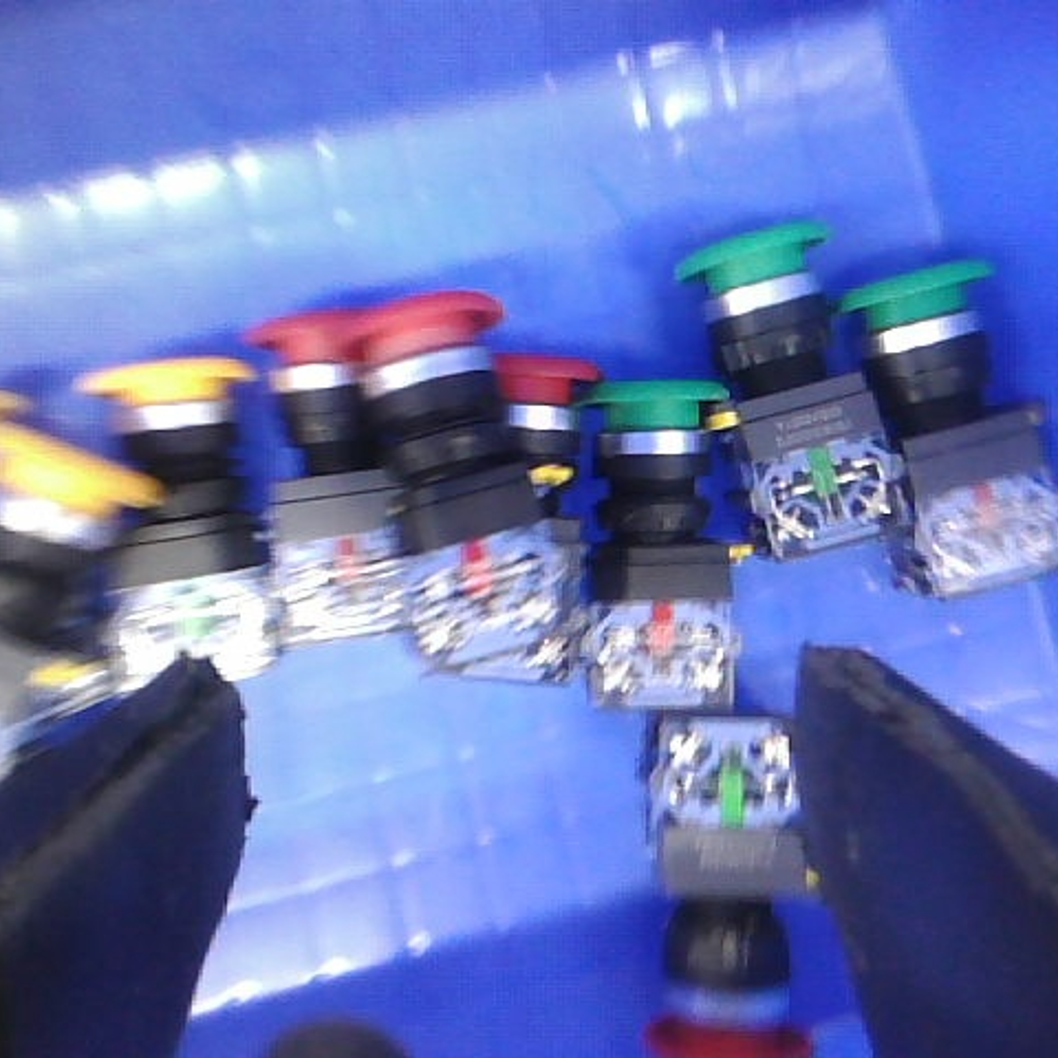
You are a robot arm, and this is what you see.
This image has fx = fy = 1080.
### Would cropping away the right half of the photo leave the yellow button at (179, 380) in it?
Yes.

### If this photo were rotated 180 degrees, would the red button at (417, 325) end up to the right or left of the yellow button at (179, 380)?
Left.

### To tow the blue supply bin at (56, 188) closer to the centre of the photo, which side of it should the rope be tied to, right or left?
Right.

